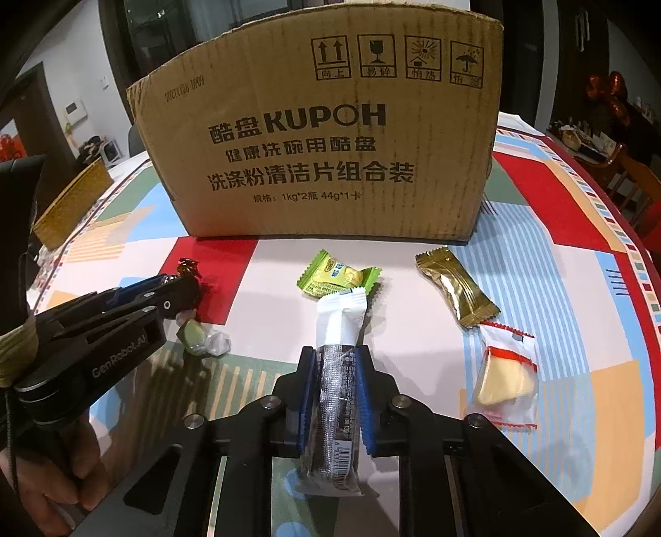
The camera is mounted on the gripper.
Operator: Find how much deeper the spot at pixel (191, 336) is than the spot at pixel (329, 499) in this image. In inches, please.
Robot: About 2.2 inches.
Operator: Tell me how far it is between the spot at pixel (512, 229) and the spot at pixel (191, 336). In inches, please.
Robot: About 10.1 inches.
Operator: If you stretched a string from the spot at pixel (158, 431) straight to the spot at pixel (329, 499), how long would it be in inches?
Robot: About 4.3 inches.
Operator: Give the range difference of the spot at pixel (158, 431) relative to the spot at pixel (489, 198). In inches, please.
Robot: About -3.6 inches.
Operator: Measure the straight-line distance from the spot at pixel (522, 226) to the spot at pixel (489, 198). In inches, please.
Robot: About 1.8 inches.
